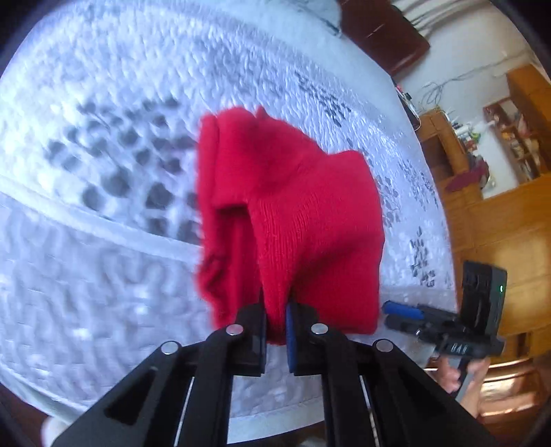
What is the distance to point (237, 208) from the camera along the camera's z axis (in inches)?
6.55

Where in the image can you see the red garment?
(293, 213)

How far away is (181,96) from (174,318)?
9.85 inches

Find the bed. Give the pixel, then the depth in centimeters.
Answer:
[103, 275], 11.7 centimeters

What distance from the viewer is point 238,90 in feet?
0.880

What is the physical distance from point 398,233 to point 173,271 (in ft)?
1.414

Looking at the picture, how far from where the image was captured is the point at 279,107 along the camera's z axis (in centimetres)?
31.8

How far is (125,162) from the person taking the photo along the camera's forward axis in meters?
0.146

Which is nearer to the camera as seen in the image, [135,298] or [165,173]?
[135,298]

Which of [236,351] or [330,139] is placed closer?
[236,351]

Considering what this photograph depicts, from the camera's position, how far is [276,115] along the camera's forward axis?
11.95 inches

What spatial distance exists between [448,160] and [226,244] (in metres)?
2.365

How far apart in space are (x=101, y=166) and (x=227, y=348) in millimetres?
178

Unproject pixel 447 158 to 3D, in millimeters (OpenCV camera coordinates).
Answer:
(1759, -769, 1509)

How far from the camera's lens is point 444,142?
1.456 m

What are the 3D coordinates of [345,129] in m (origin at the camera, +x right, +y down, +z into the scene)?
(0.165, -0.245, 0.431)

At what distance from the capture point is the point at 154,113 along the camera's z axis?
0.177m

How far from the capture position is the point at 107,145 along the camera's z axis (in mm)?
136
